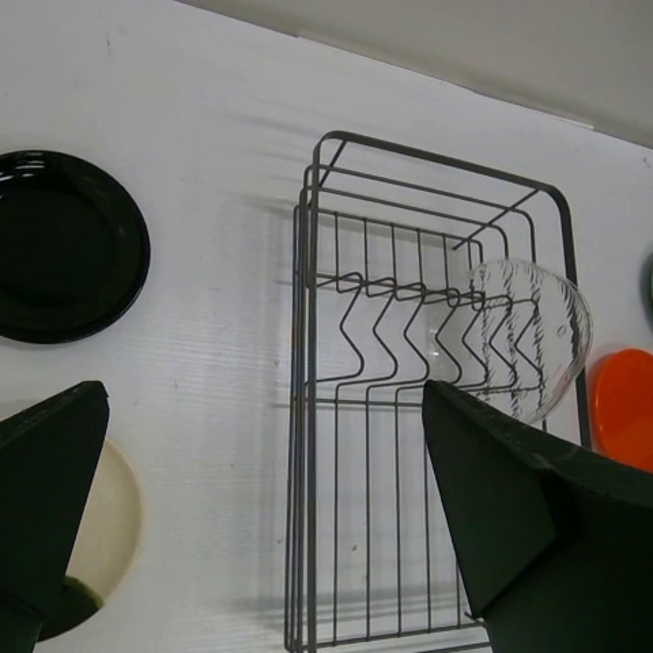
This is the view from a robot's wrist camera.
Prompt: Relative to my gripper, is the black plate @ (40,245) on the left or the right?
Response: left

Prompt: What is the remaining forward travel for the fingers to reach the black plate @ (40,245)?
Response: 0.225m

